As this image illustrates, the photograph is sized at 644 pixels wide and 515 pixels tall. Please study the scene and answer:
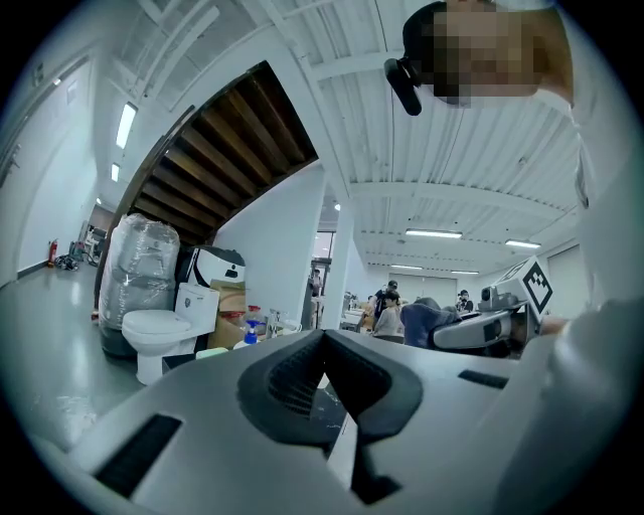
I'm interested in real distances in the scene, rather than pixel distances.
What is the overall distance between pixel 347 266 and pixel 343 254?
0.183 metres

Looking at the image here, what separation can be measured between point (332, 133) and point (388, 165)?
94.7 cm

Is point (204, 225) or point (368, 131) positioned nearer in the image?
point (368, 131)

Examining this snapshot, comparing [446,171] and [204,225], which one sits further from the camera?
[204,225]

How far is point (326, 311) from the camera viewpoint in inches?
84.62

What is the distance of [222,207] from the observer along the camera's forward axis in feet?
6.235

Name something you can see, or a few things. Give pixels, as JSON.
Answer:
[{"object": "soap dispenser", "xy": [249, 333]}]

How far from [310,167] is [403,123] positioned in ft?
4.200

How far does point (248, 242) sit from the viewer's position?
1850 mm

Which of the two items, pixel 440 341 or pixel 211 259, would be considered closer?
pixel 440 341

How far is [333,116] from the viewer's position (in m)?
1.239

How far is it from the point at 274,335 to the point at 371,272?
5052 millimetres

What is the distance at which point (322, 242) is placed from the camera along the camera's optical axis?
5223mm

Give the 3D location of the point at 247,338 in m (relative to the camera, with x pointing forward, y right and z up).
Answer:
(0.313, -0.176, -0.195)

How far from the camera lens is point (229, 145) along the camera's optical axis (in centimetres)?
122.6

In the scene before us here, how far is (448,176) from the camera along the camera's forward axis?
64.64 inches

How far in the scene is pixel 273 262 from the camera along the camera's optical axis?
5.407 ft

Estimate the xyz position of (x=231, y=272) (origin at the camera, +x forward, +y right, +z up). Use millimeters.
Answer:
(1436, -926, -166)
